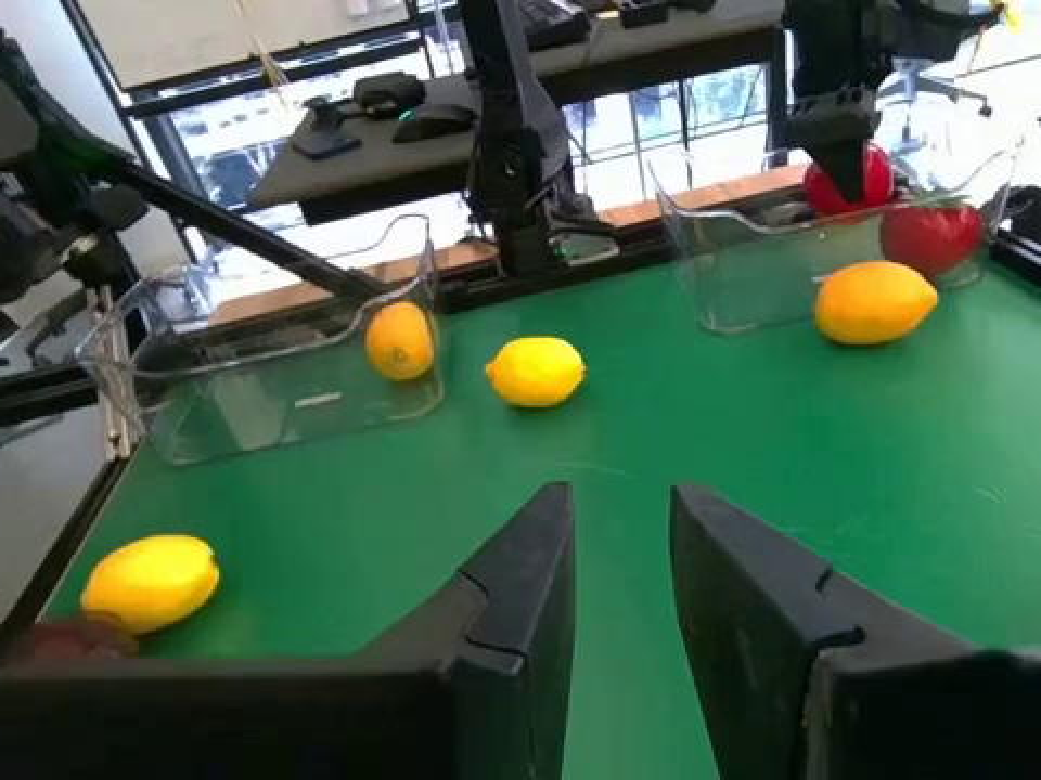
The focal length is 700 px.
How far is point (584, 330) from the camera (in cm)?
60.3
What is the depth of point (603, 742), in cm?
30.2
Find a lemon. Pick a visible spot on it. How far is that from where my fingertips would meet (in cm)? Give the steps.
Where the fingertips would meet: at (638, 508), depth ≈ 10.9 cm
Lemon: at (152, 581), depth ≈ 37.6 cm
Ahead = object depth − fingertip depth = 37.6 − 10.9 = 26.7 cm
Right of the fingertips ≈ -23.7 cm
Down from the fingertips ≈ 8.6 cm
Distance = √(ahead² + right² + down²) = √(26.7² + (-23.7)² + 8.6²) = 36.7 cm
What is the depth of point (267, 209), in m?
0.92
